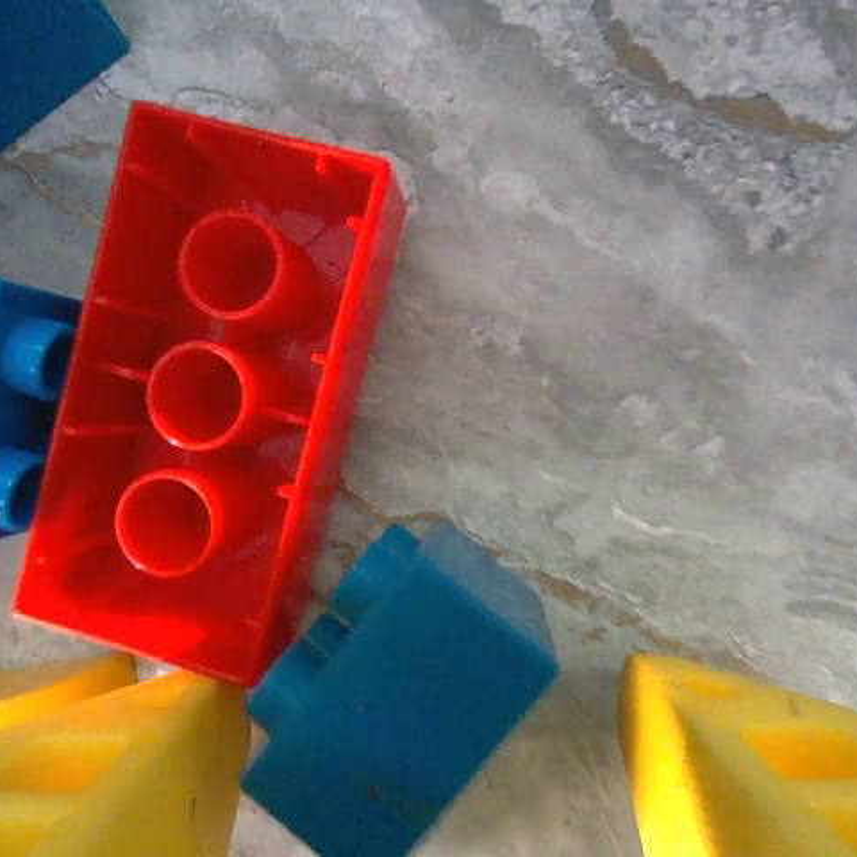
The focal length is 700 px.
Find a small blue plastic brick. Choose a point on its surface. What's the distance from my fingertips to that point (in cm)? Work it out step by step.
Where the fingertips would meet: at (435, 693), depth ≈ 9.3 cm
Small blue plastic brick: at (400, 688), depth ≈ 7.6 cm
Ahead = object depth - fingertip depth = 7.6 - 9.3 = -1.7 cm
Right of the fingertips ≈ -0.4 cm
Down from the fingertips ≈ -0.7 cm
Distance = √(ahead² + right² + down²) = √((-1.7)² + (-0.4)² + (-0.7)²) = 1.9 cm
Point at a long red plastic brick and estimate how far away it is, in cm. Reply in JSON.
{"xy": [211, 465], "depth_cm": 9.3}
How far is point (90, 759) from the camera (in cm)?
7.1
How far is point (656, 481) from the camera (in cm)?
10.0
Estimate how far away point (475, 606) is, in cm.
7.4
